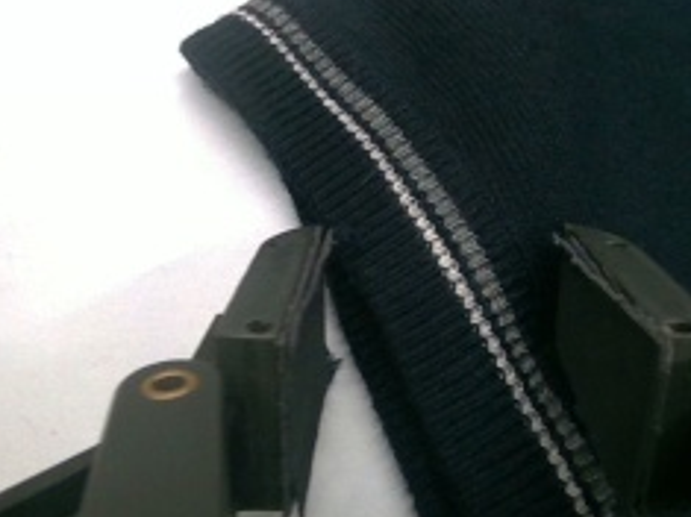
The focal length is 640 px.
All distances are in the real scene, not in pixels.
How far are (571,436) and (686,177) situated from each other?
0.209 ft

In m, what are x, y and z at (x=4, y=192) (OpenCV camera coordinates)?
(-0.065, -0.013, 0.125)

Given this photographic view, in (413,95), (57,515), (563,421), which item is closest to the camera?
(57,515)

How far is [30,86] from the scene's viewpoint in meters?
0.14

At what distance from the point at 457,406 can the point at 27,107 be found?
10.7cm

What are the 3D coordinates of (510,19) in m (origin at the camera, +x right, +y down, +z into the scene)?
(0.034, -0.050, 0.129)

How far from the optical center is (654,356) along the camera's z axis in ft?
0.23

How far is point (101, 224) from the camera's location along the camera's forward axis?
12.2cm

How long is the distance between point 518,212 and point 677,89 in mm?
62

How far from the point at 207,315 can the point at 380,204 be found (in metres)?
0.04

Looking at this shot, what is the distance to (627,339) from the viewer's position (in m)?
0.07

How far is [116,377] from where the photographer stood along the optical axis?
10.9 cm

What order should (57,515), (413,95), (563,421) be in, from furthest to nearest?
(413,95)
(563,421)
(57,515)

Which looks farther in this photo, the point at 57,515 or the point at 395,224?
the point at 395,224

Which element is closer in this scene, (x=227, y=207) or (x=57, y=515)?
(x=57, y=515)

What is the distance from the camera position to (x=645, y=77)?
0.13 meters

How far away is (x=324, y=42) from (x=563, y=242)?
58mm

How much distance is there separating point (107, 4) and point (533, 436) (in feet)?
0.43

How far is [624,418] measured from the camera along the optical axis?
0.248 feet

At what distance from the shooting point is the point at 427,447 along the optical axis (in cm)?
9.0

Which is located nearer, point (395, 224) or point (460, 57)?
point (395, 224)

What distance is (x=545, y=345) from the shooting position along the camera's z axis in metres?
0.09

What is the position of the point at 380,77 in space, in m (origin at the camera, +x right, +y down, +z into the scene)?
(0.007, -0.033, 0.114)
